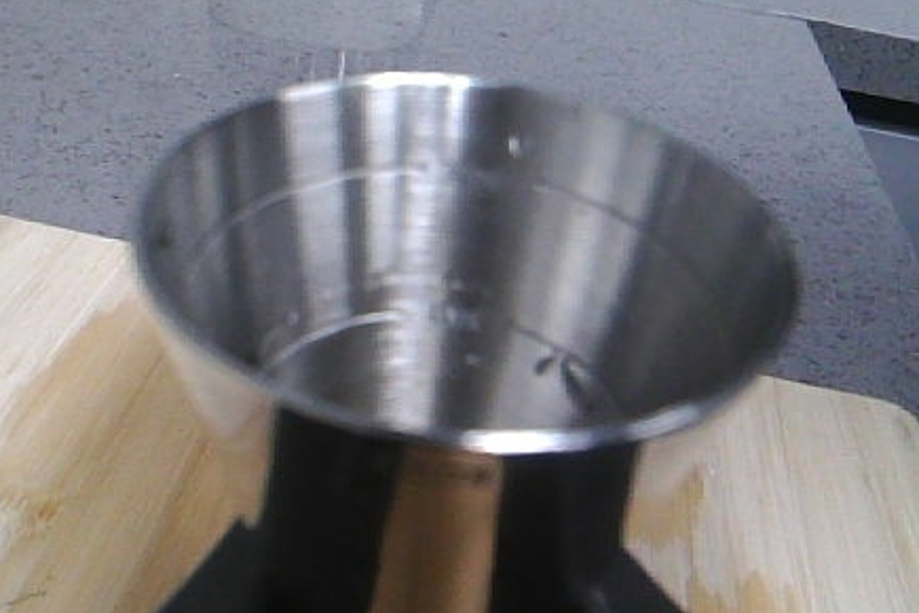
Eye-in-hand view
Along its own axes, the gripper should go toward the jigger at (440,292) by 0.1 inches right and 1.3 inches up.
